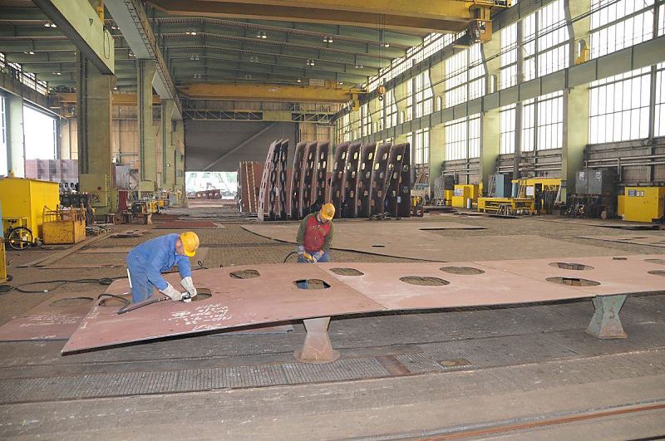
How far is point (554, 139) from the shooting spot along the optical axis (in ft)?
73.4

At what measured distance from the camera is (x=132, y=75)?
32.2m

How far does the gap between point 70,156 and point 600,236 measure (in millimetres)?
40632

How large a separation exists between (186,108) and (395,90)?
700 inches

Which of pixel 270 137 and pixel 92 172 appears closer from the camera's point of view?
pixel 92 172

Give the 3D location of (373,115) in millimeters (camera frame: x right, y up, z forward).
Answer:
(3469, 8900, 40781)

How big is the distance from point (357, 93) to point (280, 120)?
10.2 metres

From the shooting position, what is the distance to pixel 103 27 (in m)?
13.7

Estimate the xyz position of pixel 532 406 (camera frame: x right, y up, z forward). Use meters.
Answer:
(1.25, -1.17, 3.03)

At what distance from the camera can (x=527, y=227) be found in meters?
15.4

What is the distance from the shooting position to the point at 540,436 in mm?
2658

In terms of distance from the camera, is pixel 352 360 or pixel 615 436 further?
pixel 352 360

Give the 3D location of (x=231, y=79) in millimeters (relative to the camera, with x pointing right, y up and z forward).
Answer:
(-7360, 10298, 35250)

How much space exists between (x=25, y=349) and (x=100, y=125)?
1284 cm

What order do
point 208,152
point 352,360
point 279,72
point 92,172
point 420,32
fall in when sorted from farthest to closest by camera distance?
point 208,152 → point 279,72 → point 420,32 → point 92,172 → point 352,360

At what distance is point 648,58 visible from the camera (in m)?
16.5

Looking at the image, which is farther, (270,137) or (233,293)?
(270,137)

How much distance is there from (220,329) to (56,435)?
1046mm

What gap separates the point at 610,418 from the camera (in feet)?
9.39

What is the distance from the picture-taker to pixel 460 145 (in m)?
29.7

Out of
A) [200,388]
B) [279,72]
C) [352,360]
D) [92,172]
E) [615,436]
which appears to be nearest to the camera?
[615,436]

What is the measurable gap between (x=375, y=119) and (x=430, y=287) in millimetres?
37546

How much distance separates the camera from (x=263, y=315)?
135 inches
